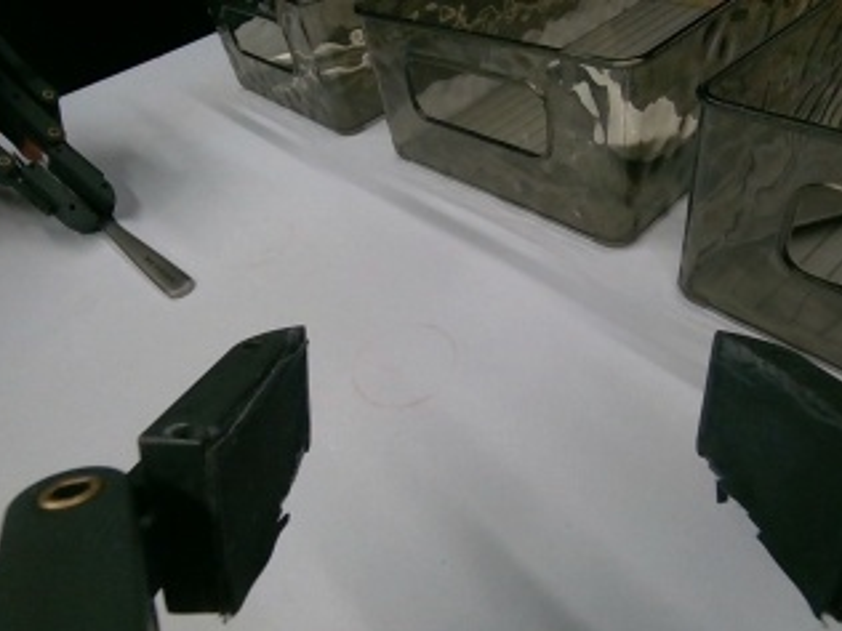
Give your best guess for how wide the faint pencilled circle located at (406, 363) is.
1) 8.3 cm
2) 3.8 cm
2)
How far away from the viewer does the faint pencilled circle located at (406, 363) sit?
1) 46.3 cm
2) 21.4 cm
2)
